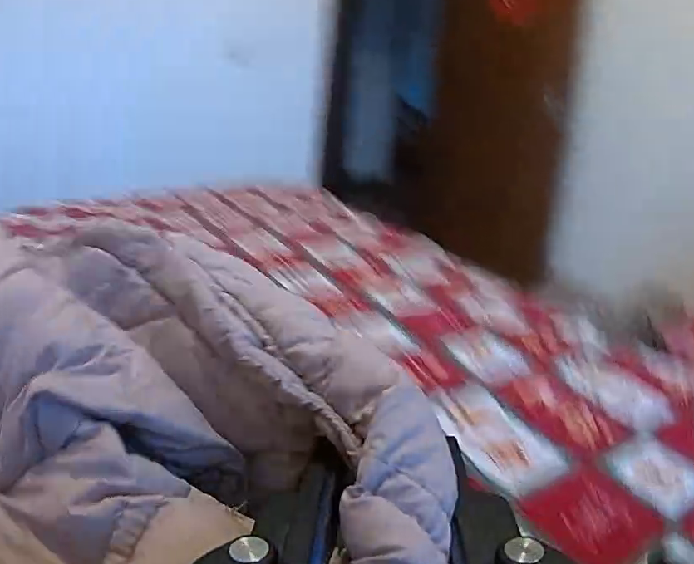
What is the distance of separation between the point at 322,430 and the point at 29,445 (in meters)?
0.089

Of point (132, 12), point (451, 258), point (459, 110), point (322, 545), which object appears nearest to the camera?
point (322, 545)

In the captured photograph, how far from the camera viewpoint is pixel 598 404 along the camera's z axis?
1.702ft

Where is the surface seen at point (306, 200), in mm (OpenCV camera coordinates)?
(-107, -212, 1325)

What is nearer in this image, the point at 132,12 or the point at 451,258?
the point at 451,258

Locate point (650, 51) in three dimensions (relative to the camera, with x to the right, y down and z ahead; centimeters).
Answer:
(130.5, -105.0, 180.7)

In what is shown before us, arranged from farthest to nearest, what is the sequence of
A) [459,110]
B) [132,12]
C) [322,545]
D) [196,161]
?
[459,110] → [196,161] → [132,12] → [322,545]

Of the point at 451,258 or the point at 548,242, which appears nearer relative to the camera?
the point at 451,258

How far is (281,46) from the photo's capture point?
6.974 feet

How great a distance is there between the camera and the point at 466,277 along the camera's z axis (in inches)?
34.45

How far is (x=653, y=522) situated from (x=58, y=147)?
6.981 ft

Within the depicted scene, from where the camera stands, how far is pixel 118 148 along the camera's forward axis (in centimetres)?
190.2

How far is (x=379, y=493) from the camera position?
87mm

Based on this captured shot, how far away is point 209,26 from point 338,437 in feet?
7.273

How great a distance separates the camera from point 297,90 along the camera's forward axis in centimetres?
224.8

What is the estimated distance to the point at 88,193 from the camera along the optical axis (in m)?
1.884

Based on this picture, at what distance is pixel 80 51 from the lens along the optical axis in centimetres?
167.2

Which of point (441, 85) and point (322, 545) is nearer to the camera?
point (322, 545)

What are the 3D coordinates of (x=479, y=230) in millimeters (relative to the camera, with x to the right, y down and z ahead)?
(708, -283, 2698)

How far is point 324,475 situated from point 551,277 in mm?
2567

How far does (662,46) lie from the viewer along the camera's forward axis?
1.754m

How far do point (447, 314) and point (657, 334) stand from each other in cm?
137.0
